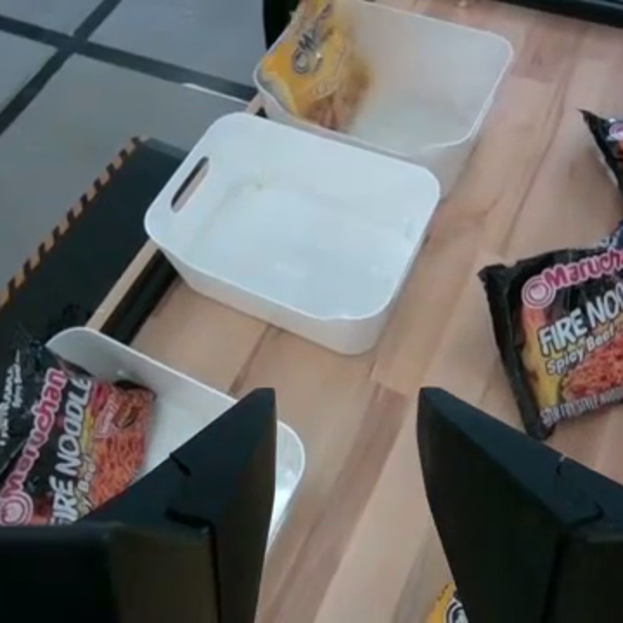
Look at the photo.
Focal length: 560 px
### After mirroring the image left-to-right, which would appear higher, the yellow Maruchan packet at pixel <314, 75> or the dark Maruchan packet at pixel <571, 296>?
The yellow Maruchan packet.

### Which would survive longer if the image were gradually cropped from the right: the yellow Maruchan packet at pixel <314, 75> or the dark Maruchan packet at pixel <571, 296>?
The yellow Maruchan packet.

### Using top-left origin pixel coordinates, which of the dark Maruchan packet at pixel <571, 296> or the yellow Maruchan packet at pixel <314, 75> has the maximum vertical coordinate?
The dark Maruchan packet.

